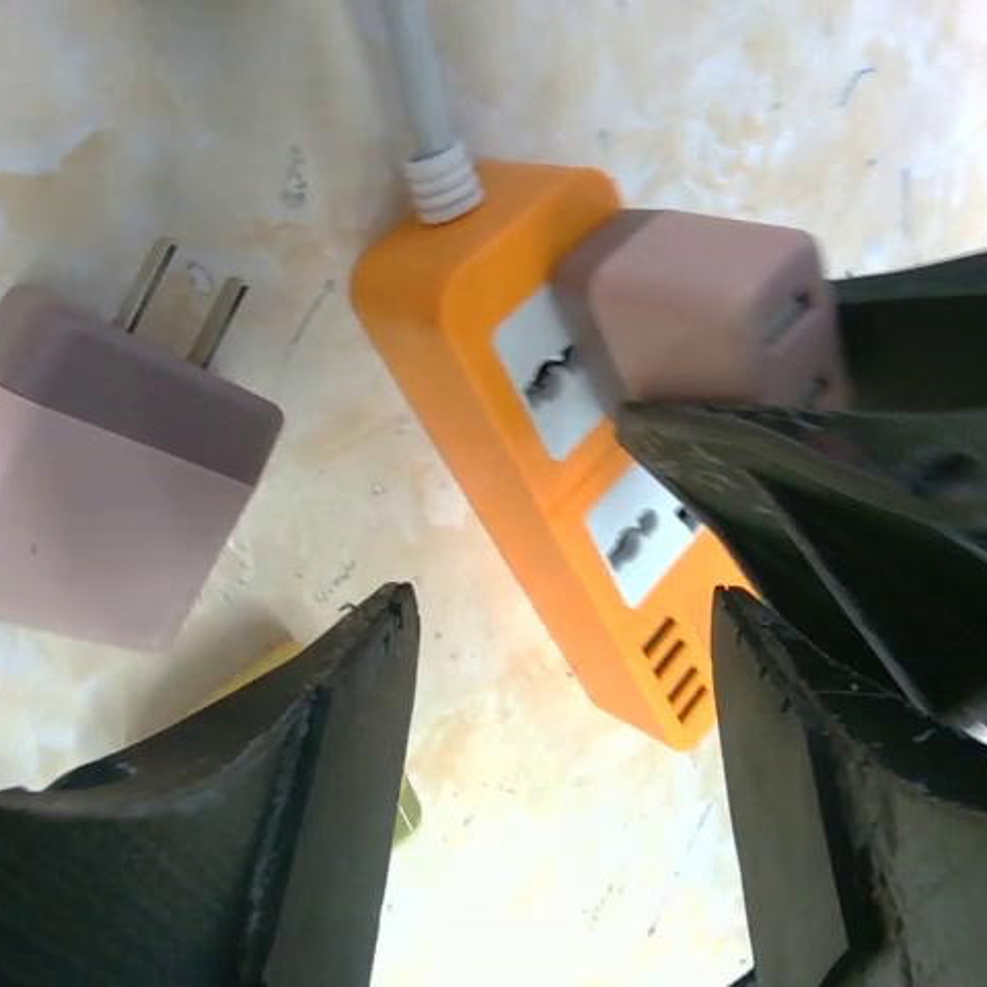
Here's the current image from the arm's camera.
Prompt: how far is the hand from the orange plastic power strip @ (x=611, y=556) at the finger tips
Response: Approximately 0.056 metres

